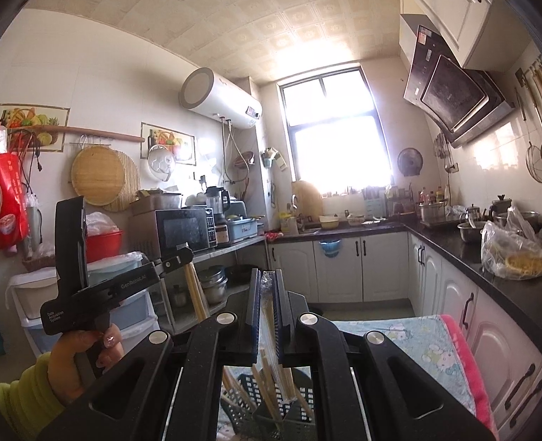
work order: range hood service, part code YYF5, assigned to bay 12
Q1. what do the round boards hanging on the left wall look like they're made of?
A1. they look like they're made of wood.

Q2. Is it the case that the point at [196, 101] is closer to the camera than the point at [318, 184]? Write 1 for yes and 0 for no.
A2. 1

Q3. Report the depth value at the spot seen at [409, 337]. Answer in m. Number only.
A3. 0.46

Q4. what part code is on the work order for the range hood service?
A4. the part code is YYF5.

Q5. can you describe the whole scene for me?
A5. it's a busy kitchen with white cabinets, a dark countertop and a tall bright window at the back. a table with a patterned cloth is in the middle, with a dark basket-like holder of long sticks or utensils in front of it. a hand with a yellow-green sleeve is at the left, and black gripper parts fill the bottom.

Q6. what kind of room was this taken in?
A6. it's a kitchen with a high ceiling and a bright window.

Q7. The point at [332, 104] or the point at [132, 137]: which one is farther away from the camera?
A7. point at [332, 104]

